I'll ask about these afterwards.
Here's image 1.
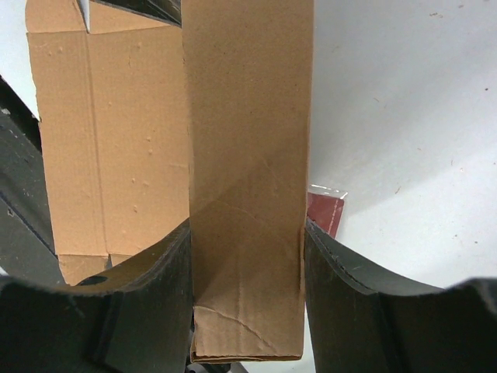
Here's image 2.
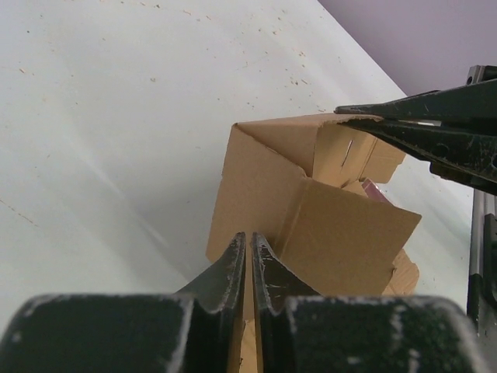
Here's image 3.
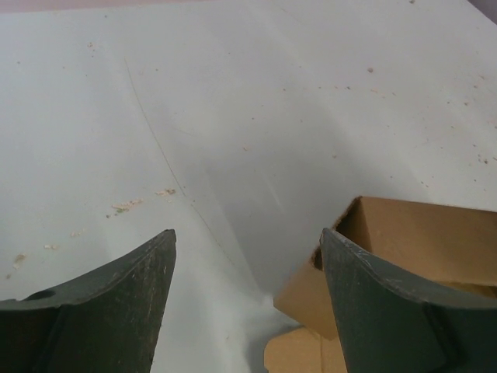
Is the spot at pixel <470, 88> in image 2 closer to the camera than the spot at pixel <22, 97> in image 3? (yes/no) yes
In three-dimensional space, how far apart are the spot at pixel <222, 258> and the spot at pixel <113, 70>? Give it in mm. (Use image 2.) roughly 217 millimetres
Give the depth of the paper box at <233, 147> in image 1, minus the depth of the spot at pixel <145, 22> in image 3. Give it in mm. -248 millimetres
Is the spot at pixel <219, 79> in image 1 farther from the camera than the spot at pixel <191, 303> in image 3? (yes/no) no
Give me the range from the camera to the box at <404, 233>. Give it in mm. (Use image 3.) roughly 172 millimetres
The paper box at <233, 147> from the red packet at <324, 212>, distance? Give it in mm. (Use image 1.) roughly 137 millimetres
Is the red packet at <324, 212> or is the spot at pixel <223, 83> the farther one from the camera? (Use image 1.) the red packet at <324, 212>
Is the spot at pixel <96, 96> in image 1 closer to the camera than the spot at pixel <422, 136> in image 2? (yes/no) no
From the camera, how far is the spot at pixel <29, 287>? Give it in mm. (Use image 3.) roughly 213 millimetres
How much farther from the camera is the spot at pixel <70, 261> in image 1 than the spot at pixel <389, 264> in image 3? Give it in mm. 152 millimetres
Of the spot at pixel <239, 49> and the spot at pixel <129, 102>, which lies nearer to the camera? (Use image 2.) the spot at pixel <129, 102>
